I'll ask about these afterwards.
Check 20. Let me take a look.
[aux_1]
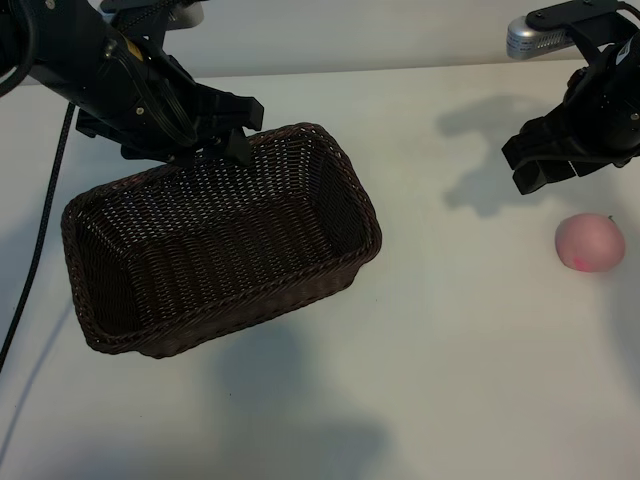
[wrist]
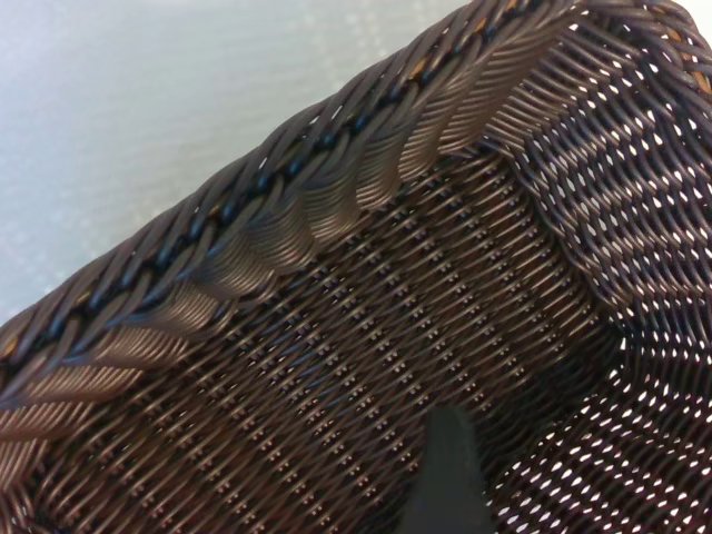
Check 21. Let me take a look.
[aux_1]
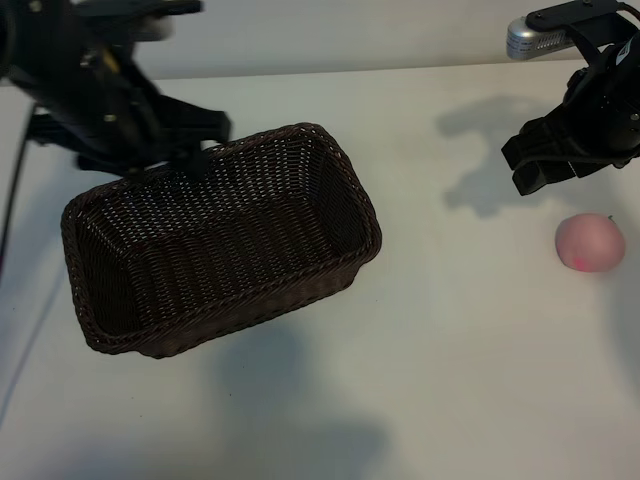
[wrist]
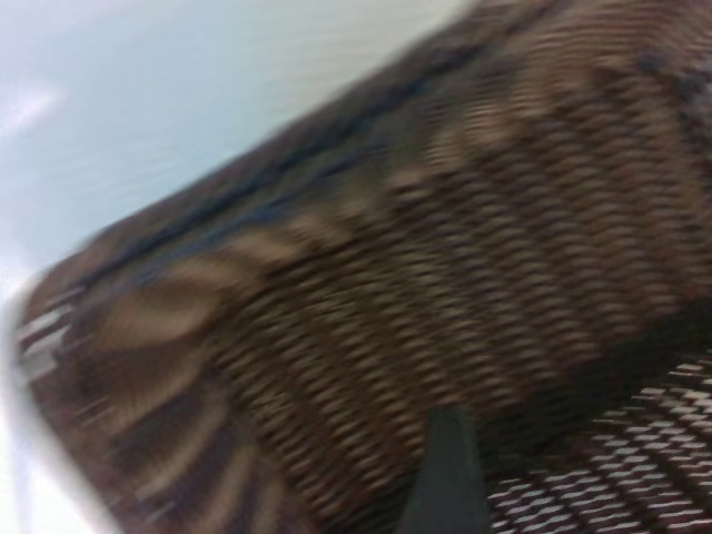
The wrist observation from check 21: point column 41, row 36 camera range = 22.2 centimeters
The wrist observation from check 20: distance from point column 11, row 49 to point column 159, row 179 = 7.3 centimeters
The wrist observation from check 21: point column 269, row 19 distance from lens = 23.1 centimeters
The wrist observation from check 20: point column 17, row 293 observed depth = 23.5 centimeters
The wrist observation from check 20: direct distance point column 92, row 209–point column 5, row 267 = 4.0 centimeters
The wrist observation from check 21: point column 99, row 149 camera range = 23.3 centimeters
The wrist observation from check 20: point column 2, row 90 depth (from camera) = 22.7 centimeters
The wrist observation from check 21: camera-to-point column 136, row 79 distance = 22.9 centimeters
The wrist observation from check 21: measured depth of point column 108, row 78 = 22.8 centimeters
